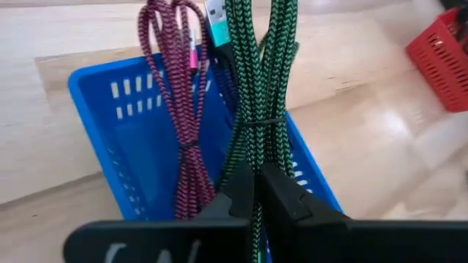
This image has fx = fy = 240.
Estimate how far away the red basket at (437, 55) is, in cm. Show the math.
Real size ≈ 13.1 cm
Edge pixels: (430, 25), (450, 110)
Size in the image = √((450 − 430)² + (110 − 25)²) = 87 px
Distance from the camera = focal length × real size / size in the image = 240 × 13.1 / 87 = 36.1 cm
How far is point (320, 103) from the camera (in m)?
0.269
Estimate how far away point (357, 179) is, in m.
0.259
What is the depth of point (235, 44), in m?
0.096
